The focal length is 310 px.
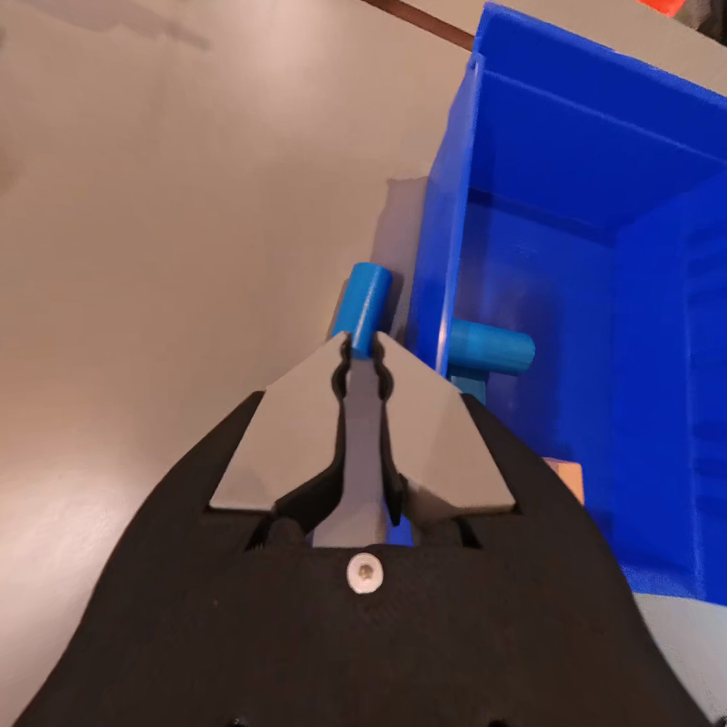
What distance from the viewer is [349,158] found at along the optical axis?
0.813ft

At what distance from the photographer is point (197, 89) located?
0.760 ft

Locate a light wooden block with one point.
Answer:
[568, 481]

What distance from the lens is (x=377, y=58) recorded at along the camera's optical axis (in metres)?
0.268

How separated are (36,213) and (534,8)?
48.7 cm

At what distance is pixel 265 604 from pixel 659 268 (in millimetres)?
331

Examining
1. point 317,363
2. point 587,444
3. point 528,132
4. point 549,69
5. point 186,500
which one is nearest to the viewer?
point 186,500

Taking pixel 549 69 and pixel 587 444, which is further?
pixel 587 444

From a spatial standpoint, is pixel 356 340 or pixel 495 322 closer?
pixel 356 340

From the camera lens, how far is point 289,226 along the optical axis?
0.229 meters

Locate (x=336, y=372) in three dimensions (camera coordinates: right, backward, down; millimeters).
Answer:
(-9, -105, 3)

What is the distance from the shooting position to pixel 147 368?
196 mm

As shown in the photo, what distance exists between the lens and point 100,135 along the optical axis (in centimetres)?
21.3

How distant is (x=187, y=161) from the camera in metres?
0.222

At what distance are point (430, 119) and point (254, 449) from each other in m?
0.317

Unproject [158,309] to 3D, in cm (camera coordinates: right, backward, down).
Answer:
(-13.6, -20.3, -3.6)

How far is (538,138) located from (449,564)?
273 millimetres

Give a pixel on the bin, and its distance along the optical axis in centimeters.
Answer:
(464, 196), 13.5 centimeters

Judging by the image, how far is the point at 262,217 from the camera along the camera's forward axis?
0.742 feet
